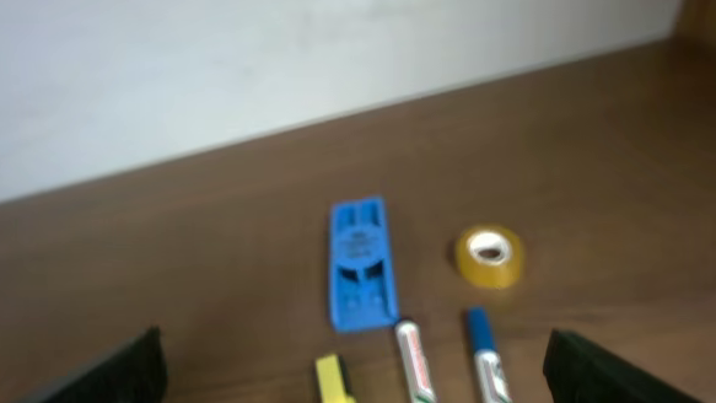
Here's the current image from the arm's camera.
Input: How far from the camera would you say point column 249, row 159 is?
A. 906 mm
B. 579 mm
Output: B
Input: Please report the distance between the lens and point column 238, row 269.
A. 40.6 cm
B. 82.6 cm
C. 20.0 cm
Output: A
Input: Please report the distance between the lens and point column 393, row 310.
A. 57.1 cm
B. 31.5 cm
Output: B
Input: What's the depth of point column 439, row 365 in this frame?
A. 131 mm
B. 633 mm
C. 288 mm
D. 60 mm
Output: C
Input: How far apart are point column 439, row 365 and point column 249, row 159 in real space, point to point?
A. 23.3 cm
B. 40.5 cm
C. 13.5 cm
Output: B
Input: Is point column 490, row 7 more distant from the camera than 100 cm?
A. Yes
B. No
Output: B
